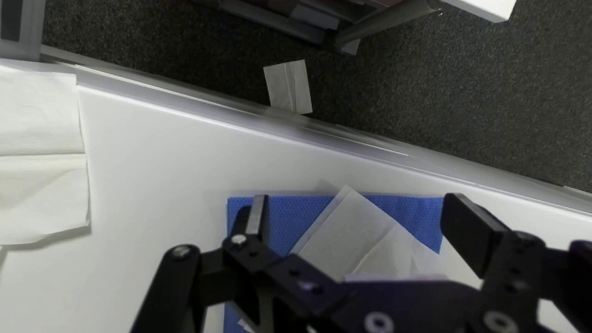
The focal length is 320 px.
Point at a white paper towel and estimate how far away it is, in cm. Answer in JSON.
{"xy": [44, 177], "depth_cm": 29.0}
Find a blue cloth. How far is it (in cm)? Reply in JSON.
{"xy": [294, 211], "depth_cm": 33.0}
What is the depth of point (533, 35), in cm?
130.7
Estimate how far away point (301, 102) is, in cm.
120.9
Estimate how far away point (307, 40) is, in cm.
115.9
